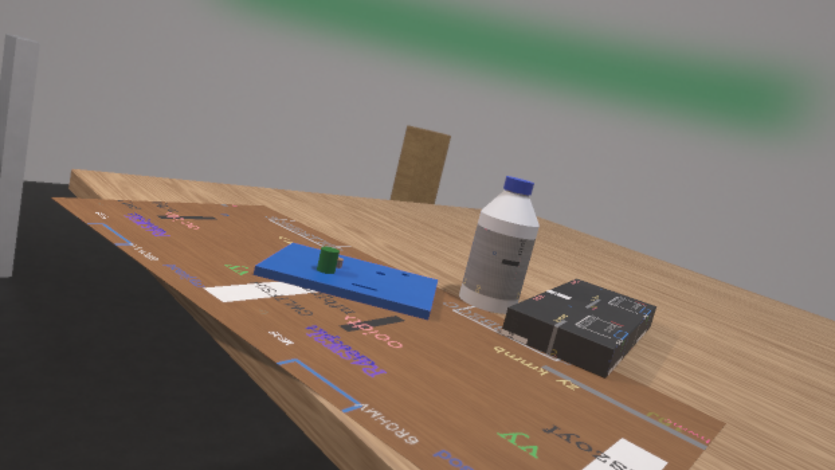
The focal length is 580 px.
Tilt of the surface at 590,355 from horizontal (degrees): 90
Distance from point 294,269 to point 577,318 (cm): 27.0
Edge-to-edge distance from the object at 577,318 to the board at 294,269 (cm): 6.8
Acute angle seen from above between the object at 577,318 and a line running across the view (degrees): 58
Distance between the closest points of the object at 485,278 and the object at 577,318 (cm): 1.8
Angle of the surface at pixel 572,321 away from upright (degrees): 90
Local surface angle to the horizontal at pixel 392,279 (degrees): 0
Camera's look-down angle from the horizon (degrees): 11
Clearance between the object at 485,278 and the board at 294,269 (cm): 2.6
